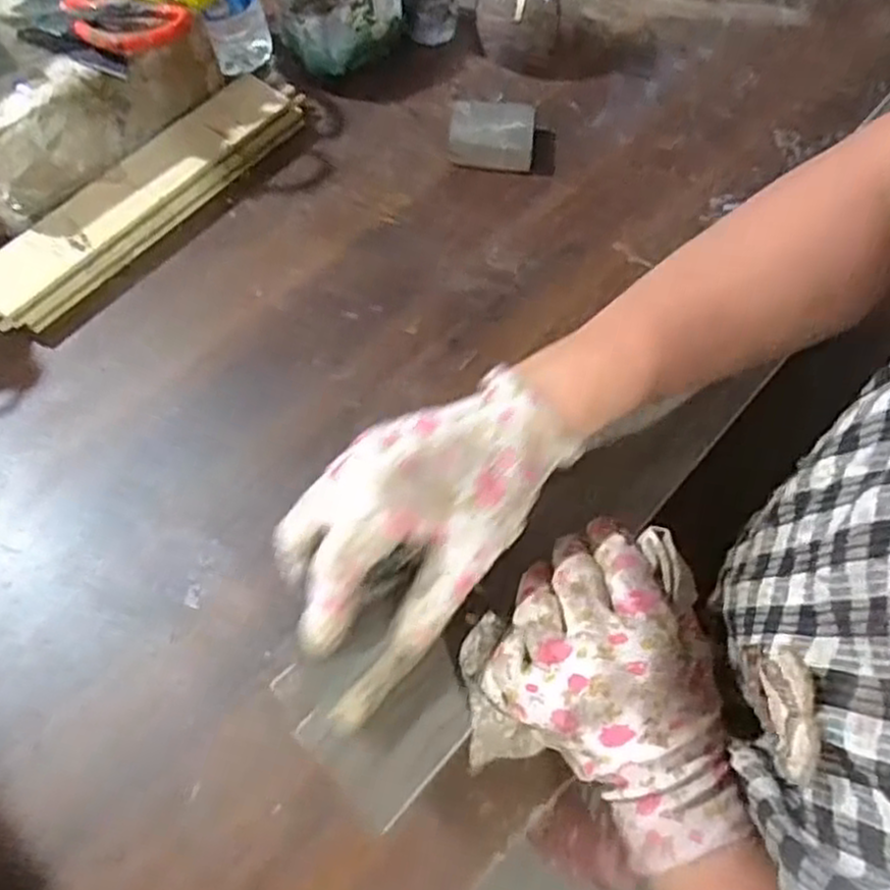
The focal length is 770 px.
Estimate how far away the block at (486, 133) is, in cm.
64.6
